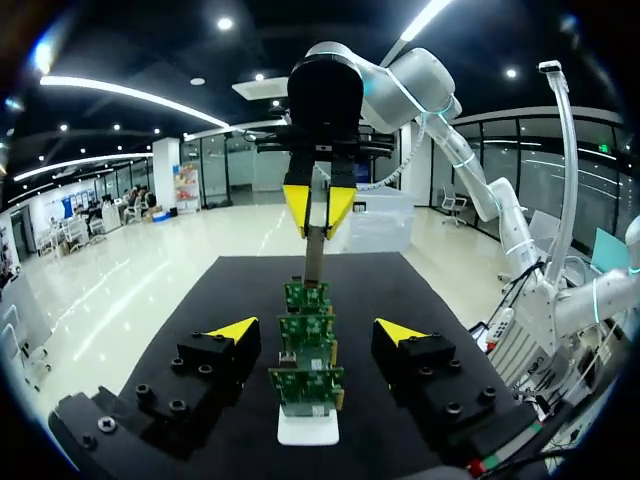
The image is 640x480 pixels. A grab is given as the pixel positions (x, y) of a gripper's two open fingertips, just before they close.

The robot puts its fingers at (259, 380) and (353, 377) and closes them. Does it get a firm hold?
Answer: Yes

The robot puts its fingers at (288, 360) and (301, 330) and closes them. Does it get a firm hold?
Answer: No

